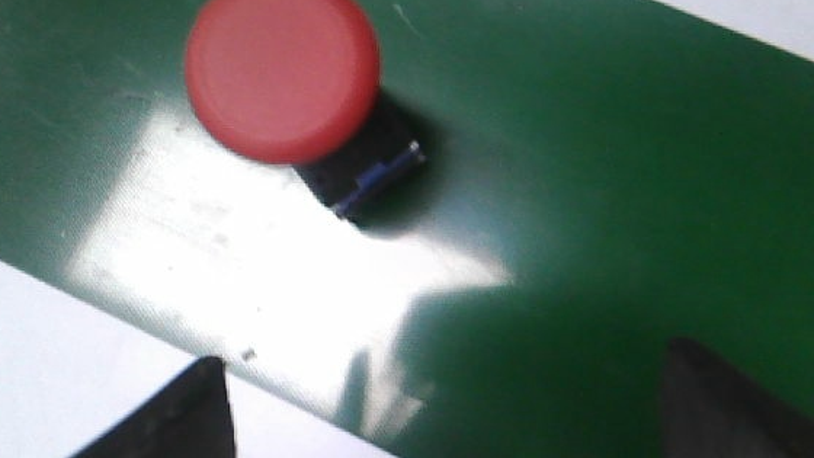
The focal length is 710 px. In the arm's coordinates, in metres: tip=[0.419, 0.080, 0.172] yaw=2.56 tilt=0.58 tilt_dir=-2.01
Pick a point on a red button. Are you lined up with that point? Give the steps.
Red button: at (284, 47)
Where the gripper would land: (479, 387)
Gap right in the picture ≈ -0.027 m
Gap up in the picture ≈ 0.063 m
Picture right, in the arm's axes = (cos(yaw), sin(yaw)) = (cos(2.56), sin(2.56)) = (-0.836, 0.549)
Picture up, in the arm's axes = (-sin(yaw), cos(yaw)) = (-0.549, -0.836)
Move = gap right * picture right + gap up * picture up = -0.027 * (-0.836, 0.549) + 0.063 * (-0.549, -0.836) = (-0.012, -0.067) m
Goal = tip + move = (0.419, 0.080) + (-0.012, -0.067) = (0.407, 0.013) m
Length of the move = sqrt((-0.012)^2 + (-0.067)^2) = 0.068 m
Lined up (within 0.02 m)? 0.068 >= 0.02, so no
